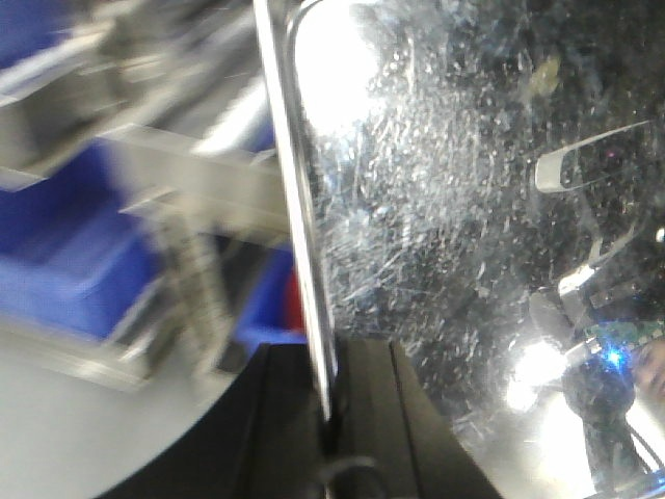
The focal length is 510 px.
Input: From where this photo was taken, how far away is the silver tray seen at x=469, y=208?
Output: 166 mm.
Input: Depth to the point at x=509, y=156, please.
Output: 163 mm.
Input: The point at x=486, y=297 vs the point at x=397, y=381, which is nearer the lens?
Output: The point at x=397, y=381.
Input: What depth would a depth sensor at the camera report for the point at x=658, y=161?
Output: 174 mm.
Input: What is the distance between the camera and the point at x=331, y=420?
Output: 87 mm.
